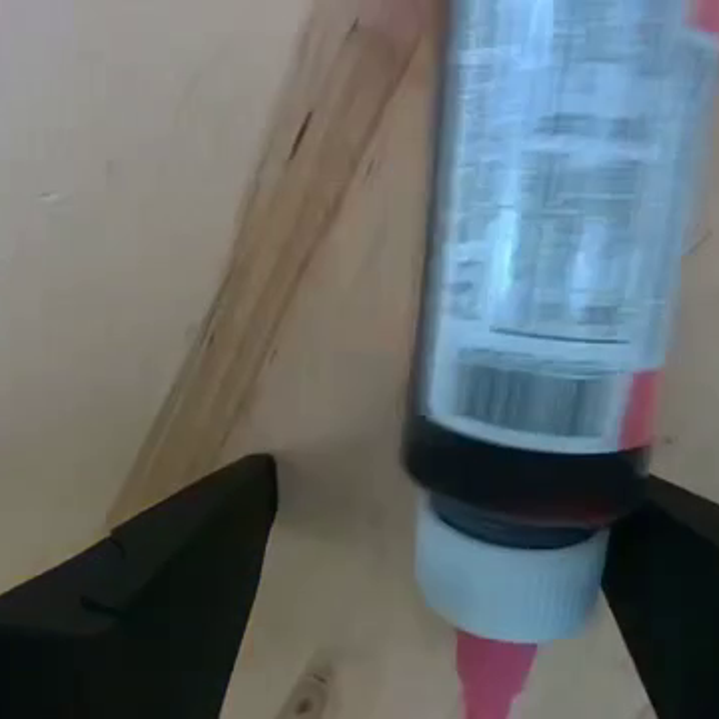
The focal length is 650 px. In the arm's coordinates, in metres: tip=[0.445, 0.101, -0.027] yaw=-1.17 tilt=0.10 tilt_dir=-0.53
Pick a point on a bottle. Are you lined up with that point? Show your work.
Bottle: pixel (562, 280)
Going straight down, the gripper lands at: (427, 478)
Offset right in the image: about 0.011 m
Offset up in the image: about 0.038 m
Image right, in the arm's axes = (cos(yaw), sin(yaw)) = (cos(-1.17), sin(-1.17)) = (0.390, -0.921)
Image up, in the arm's axes = (-sin(yaw), cos(yaw)) = (0.921, 0.390)
Move = offset right * image right + offset up * image up = 0.011 * (0.390, -0.921) + 0.038 * (0.921, 0.390) = (0.039, 0.005) m
Target = tip + move = (0.445, 0.101) + (0.039, 0.005) = (0.484, 0.106) m
Length of the move = sqrt(0.039^2 + 0.005^2) = 0.039 m
Lined up (within 0.02 m)? 0.039 >= 0.02, so no
